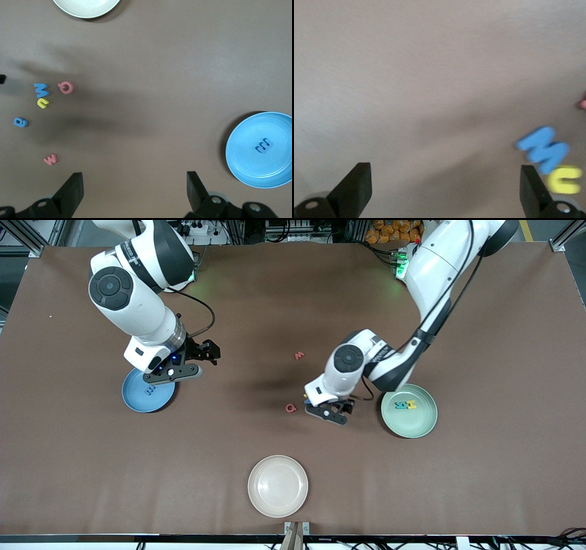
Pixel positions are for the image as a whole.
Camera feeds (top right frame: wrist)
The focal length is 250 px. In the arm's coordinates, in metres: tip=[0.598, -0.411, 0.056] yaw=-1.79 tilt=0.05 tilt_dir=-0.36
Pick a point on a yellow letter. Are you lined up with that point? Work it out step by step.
Yellow letter: pixel (564, 180)
Going straight down, the gripper lands at: (450, 148)
Offset right in the image ≈ 0.102 m
Offset up in the image ≈ -0.031 m
Image right, in the arm's axes = (cos(yaw), sin(yaw)) = (cos(-1.79), sin(-1.79)) = (-0.217, -0.976)
Image up, in the arm's axes = (-sin(yaw), cos(yaw)) = (0.976, -0.217)
Move = offset right × image right + offset up × image up = 0.102 × (-0.217, -0.976) + (-0.031) × (0.976, -0.217) = (-0.052, -0.093) m
Goal = tip + move = (0.598, -0.411) + (-0.052, -0.093) = (0.546, -0.504) m
Distance to move = √((-0.052)² + (-0.093)²) = 0.107 m
Lined up (within 0.02 m)? 0.107 ≥ 0.02, so no
